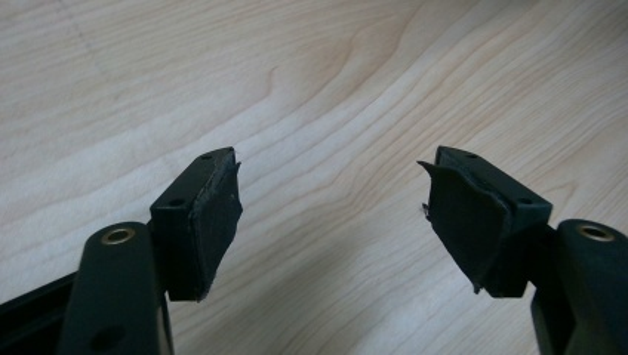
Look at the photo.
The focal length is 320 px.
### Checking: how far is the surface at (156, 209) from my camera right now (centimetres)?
7.1 cm

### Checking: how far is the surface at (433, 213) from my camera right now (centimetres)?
10.2 cm

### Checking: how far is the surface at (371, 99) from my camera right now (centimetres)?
16.6 cm

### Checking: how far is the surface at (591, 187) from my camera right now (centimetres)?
16.6 cm

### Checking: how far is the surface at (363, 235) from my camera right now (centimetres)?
13.7 cm

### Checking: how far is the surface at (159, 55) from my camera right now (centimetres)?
15.6 cm

